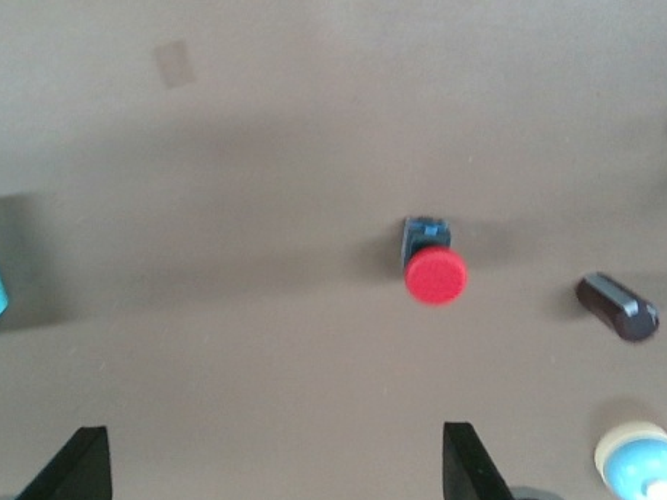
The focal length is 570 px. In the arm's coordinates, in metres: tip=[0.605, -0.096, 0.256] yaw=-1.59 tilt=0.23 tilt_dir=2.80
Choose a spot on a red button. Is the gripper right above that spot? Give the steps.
Red button: at (435, 272)
Going straight down, the gripper lands at: (326, 200)
Gap right in the picture ≈ 0.071 m
Gap up in the picture ≈ -0.027 m
Picture right, in the arm's axes = (cos(yaw), sin(yaw)) = (cos(-1.59), sin(-1.59)) = (-0.019, -1.000)
Picture up, in the arm's axes = (-sin(yaw), cos(yaw)) = (1.000, -0.019)
Move = gap right * picture right + gap up * picture up = 0.071 * (-0.019, -1.000) + (-0.027) * (1.000, -0.019) = (-0.028, -0.070) m
Target = tip + move = (0.605, -0.096) + (-0.028, -0.070) = (0.577, -0.166) m
Distance to move = sqrt((-0.028)^2 + (-0.070)^2) = 0.075 m
Lined up (within 0.02 m)? 0.075 >= 0.02, so no
